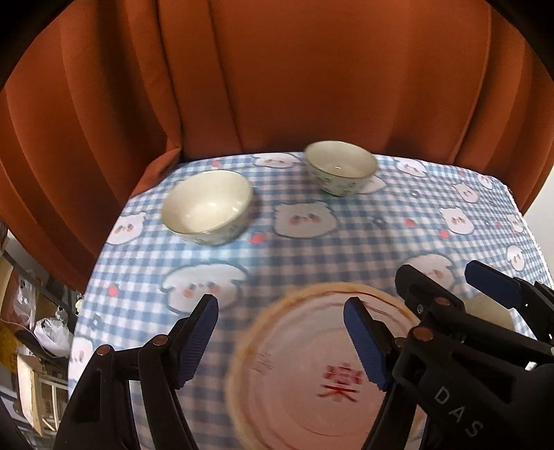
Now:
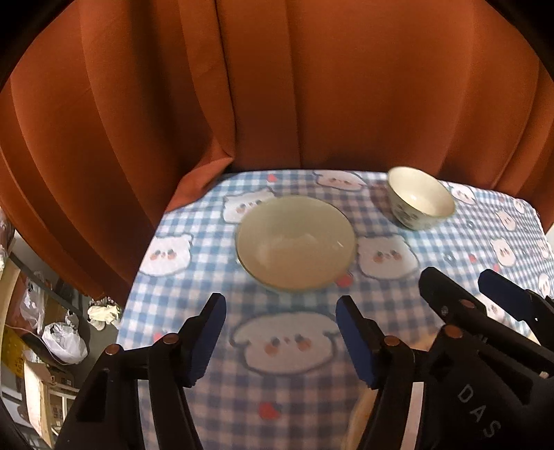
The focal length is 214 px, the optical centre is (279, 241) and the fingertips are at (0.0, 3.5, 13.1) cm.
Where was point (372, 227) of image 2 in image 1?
[296, 196]
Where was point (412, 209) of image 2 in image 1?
[324, 173]
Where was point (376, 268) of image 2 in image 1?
[291, 229]
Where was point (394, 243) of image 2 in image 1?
[315, 208]
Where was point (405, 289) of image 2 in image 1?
[319, 247]
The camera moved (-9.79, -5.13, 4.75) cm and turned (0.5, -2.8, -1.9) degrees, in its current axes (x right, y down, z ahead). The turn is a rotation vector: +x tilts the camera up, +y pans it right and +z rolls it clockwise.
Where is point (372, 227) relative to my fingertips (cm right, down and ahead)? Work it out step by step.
Same point in image 1: (296, 196)
Lens distortion: too large to triangulate
Estimated depth ≈ 31.1 cm
Right of the camera ≈ 14.7 cm
Down from the camera ≈ -2.3 cm
From the fingertips = (right, down, depth) - fingertips = (14.7, -2.3, 31.1) - (0.0, 3.5, 13.1) = (14.7, -5.8, 18.0) cm
Between the fingers? no
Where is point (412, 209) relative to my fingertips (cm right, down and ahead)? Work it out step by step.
Same point in image 1: (324, 173)
Lens distortion: too large to triangulate
Estimated depth ≈ 24.3 cm
Right of the camera ≈ 17.9 cm
Down from the camera ≈ -4.3 cm
From the fingertips = (right, down, depth) - fingertips = (17.9, -4.3, 24.3) - (0.0, 3.5, 13.1) = (17.9, -7.8, 11.2) cm
Between the fingers? no
